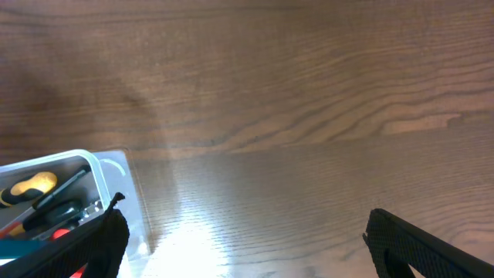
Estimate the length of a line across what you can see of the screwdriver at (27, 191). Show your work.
True span ≈ 2.7 cm
Edges: (22, 181), (31, 199)
Span in the image = √((31 − 22)² + (199 − 181)²) = 20 px
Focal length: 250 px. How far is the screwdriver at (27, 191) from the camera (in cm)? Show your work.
Distance from the camera = focal length × true span ÷ span in the image = 250 × 2.7 ÷ 20 = 33.8 cm
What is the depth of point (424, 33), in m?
0.355
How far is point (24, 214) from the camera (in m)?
0.325
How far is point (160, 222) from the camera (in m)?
0.355
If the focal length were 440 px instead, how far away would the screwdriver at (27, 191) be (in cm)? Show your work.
Distance from the camera = focal length × true span ÷ span in the image = 440 × 2.7 ÷ 20 = 59.4 cm
